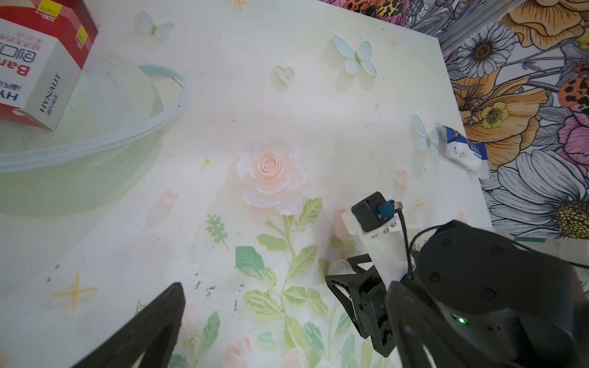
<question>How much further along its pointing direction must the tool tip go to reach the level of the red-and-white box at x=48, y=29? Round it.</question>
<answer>roughly 18 centimetres</answer>
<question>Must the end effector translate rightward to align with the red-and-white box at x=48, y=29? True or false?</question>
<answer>false</answer>
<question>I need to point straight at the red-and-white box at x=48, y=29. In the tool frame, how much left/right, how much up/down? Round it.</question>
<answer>left by 23 centimetres and up by 12 centimetres</answer>
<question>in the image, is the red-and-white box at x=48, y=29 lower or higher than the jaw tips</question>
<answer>higher</answer>
